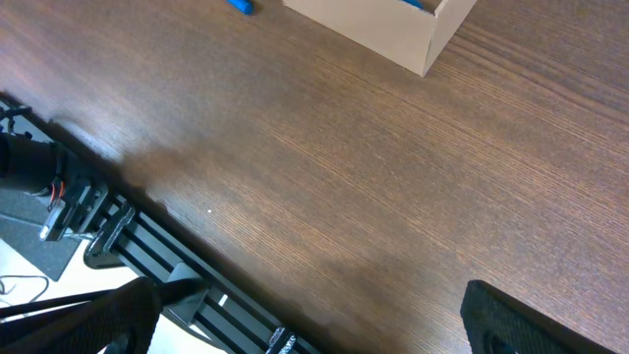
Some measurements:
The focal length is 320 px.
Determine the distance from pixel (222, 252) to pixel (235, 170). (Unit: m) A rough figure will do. 0.09 metres.
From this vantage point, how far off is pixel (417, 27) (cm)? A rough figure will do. 27 centimetres.
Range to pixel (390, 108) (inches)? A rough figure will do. 13 inches.
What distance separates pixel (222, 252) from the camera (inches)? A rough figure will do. 14 inches.
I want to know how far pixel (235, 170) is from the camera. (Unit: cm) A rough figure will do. 37 centimetres.
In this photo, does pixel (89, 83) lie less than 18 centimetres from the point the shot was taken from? No.
